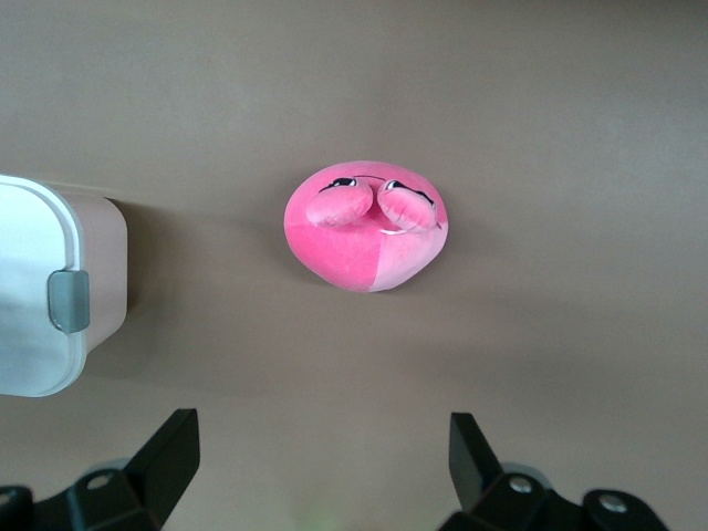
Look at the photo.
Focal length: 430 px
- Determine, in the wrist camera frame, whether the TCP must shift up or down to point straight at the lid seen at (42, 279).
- Up
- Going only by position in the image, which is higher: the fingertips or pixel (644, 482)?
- The fingertips
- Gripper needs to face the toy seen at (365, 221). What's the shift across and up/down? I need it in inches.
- 0.9 in to the right, then 2.9 in up
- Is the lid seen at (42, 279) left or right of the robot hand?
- Left
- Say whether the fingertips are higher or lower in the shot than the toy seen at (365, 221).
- Lower
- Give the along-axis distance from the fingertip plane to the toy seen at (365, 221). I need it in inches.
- 10.2 in
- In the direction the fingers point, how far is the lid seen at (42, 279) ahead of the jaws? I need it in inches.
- 10.8 in
